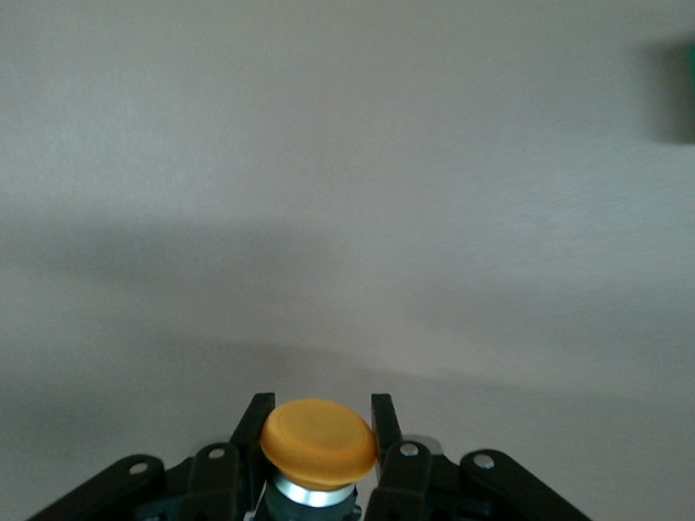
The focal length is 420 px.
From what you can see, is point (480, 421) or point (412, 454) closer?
point (412, 454)

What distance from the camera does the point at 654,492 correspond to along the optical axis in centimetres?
22.9

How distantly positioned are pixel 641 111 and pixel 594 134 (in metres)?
0.03

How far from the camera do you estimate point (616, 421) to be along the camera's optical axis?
8.95 inches

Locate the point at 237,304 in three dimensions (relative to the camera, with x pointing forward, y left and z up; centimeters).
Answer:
(23.1, 6.2, -2.3)

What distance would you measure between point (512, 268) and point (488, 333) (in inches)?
1.47

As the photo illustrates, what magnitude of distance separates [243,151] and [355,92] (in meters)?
0.07

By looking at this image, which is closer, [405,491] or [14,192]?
[405,491]

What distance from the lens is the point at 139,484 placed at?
4.00 inches

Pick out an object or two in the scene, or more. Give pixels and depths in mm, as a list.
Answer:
- button (319, 443): 136 mm

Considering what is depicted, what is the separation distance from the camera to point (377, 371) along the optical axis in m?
0.23

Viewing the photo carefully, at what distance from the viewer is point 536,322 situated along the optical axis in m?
0.23

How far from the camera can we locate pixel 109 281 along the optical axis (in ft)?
0.77

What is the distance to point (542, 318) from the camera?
224 millimetres

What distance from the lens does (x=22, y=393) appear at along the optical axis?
0.792 feet

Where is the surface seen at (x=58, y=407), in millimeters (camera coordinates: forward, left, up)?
(241, 169, -84)

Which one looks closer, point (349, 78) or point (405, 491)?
point (405, 491)

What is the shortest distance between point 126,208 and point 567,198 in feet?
0.78
